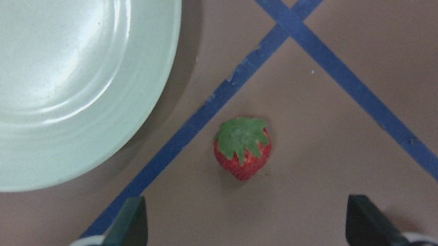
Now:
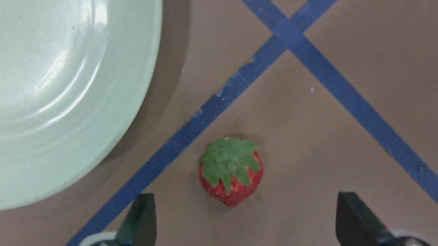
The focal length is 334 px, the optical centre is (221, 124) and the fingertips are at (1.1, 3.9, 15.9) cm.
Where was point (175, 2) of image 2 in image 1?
out of view
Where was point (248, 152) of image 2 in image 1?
[258, 128]
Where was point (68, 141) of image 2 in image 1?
[96, 126]
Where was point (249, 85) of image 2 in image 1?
[256, 70]
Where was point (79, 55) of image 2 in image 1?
[104, 48]
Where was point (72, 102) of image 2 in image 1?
[99, 91]
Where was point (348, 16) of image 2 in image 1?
[342, 5]
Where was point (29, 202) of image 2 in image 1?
[60, 182]
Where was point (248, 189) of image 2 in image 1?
[259, 161]
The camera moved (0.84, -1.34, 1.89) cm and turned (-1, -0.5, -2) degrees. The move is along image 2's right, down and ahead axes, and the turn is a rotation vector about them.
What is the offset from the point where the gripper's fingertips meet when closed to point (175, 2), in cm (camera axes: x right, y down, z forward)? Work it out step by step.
Same point in image 1: out of view, so can't triangulate
Estimated depth ≈ 15.8 cm
Right of the camera = (x - centre x) · depth / focal length = (175 - 221) · 15.8 / 334 = -2.2 cm
Down from the camera = (y - centre y) · depth / focal length = (2 - 124) · 15.8 / 334 = -5.8 cm
From the fingertips = (right, down, depth) - fingertips = (-2.2, -5.8, 15.8) - (1.1, 3.9, 15.9) = (-3.3, -9.7, -0.1) cm
Between the fingers? no
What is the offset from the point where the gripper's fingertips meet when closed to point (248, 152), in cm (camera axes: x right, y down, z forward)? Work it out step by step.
Same point in image 1: (258, 128)
Lens distortion: small
Without the rotation = (258, 128) rotated by (1, 0.5, 2) degrees = (261, 124)
Parallax in y = 124 - 152 = -28 px
Pixels from centre = 124 - 124 = 0 px
Depth = (focal length · move down - pixels from centre · move ahead) / parallax = (334 · (-1.34) - 0 · 1.89) / (-28) = (-447.56 - 0) / (-28) = -447.56 / (-28) = 16.0 cm
Right of the camera = (x - centre x) · depth / focal length = (248 - 221) · 16.0 / 334 = 1.3 cm
Down from the camera = (y - centre y) · depth / focal length = (152 - 124) · 16.0 / 334 = 1.3 cm
From the fingertips = (right, down, depth) - fingertips = (1.3, 1.3, 16.0) - (1.1, 3.9, 15.9) = (0.2, -2.6, 0.1) cm
Between the fingers? no
